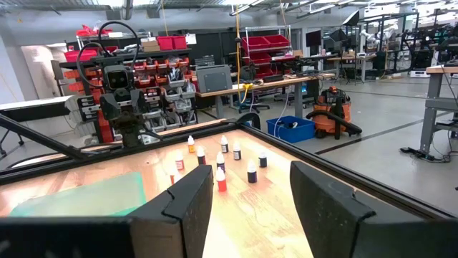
Input: What is the projected distance from the fingertips to the white cap at (220,176) along the approach direction? Reply in plain English.
Output: 0.29 m or so.
Input: How far do I need to slide sideways to line up with the white cap at (220,176)? Reply in plain English.
Output: It comes to 0.03 m left.
